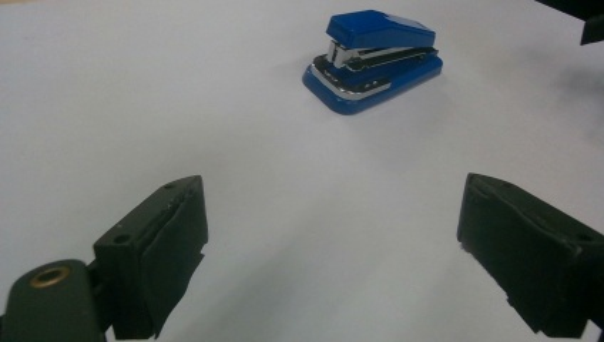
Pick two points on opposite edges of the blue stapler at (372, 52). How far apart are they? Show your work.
Actual size ≈ 10.9 cm
Edge pixels: (304, 83), (426, 28)
Size in the image = √((426 - 304)² + (83 - 28)²) = 134 px
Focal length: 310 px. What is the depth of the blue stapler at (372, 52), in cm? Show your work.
Distance = focal length · actual size / size in the image = 310 · 10.9 / 134 = 25.2 cm
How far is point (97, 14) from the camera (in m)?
0.267
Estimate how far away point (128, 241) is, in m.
0.062
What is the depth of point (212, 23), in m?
0.288
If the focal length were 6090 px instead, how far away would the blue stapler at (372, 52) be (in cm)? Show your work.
Distance = focal length · actual size / size in the image = 6090 · 10.9 / 134 = 495.4 cm
